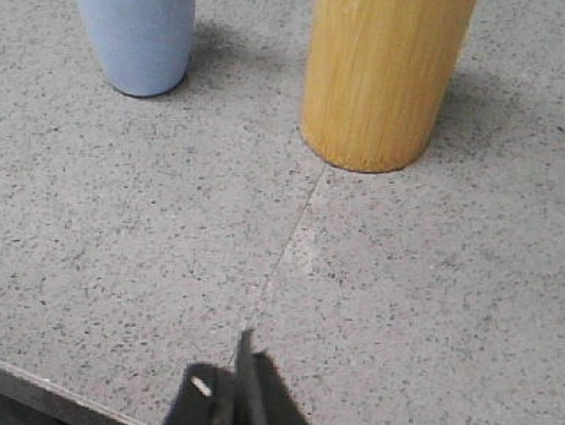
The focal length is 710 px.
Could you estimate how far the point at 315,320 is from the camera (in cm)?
36.4

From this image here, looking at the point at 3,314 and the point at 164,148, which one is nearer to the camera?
the point at 3,314

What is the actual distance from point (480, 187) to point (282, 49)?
16.7 cm

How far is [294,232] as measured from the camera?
0.398 metres

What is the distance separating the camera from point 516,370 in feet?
1.160

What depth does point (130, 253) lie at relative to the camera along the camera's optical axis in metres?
0.382

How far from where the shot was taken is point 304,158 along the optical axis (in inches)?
17.10

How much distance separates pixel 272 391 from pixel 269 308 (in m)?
0.267

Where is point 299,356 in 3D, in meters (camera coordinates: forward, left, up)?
(0.350, -0.008, -0.070)

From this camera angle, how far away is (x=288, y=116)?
0.457 metres

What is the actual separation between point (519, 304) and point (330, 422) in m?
0.121

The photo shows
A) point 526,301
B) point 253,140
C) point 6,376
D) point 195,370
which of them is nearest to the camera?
point 195,370

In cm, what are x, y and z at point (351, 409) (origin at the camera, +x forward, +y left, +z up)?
(33.5, -3.2, -9.2)

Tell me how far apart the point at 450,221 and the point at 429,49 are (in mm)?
100

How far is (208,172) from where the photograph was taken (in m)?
0.422

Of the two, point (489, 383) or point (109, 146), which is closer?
point (489, 383)

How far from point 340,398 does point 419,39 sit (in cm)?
17.6

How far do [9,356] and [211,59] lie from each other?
24.6 centimetres

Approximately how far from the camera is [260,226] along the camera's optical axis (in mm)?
400

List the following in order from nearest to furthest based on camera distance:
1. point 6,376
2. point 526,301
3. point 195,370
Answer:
point 195,370 < point 6,376 < point 526,301

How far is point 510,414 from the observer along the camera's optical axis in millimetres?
339

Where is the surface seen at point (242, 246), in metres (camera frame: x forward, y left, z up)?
(0.390, 0.022, -0.019)
